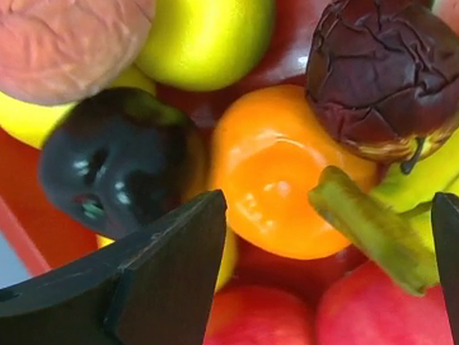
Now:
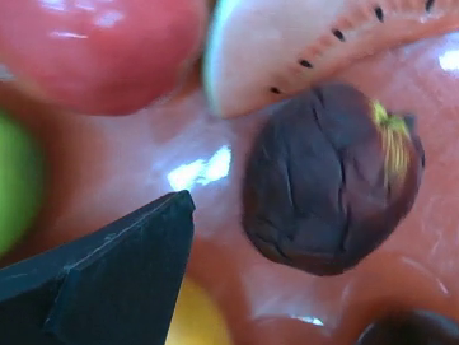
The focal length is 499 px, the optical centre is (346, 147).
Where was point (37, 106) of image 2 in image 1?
out of view
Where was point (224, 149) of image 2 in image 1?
hidden
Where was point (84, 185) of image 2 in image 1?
[294, 44]
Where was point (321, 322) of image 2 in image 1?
hidden
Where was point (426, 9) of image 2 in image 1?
out of view
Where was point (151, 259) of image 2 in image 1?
on the gripper
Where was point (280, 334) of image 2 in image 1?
hidden
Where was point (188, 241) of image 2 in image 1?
on the gripper
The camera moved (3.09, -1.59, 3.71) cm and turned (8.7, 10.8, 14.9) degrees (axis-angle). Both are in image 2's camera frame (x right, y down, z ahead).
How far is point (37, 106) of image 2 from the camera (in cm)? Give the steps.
Same point in image 1: out of view, so can't triangulate
Depth ≈ 20.9 cm
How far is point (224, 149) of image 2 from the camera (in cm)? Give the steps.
Same point in image 1: hidden, so can't triangulate
Depth ≈ 21.7 cm
